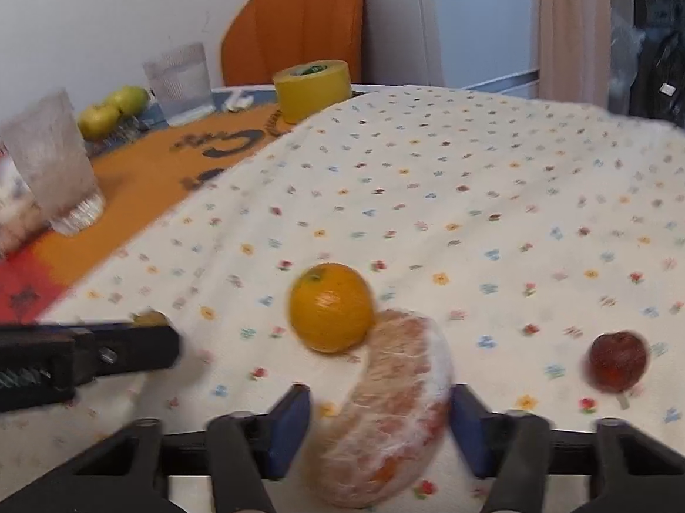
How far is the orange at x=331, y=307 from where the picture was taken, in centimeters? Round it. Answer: 18 centimeters.
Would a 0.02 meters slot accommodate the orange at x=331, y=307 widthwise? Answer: No.
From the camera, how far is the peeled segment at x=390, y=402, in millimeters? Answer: 153 millimeters.
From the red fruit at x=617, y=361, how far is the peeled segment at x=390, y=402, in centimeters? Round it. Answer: 9 centimeters.
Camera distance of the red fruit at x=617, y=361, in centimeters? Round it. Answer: 15 centimeters.
